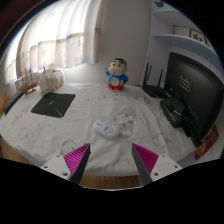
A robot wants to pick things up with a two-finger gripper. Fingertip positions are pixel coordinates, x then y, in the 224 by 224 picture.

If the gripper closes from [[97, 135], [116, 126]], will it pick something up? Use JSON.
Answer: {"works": true}

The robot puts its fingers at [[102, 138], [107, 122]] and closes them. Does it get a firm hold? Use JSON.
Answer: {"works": true}

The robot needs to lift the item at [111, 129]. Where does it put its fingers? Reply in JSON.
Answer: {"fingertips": [[99, 137], [108, 122]]}

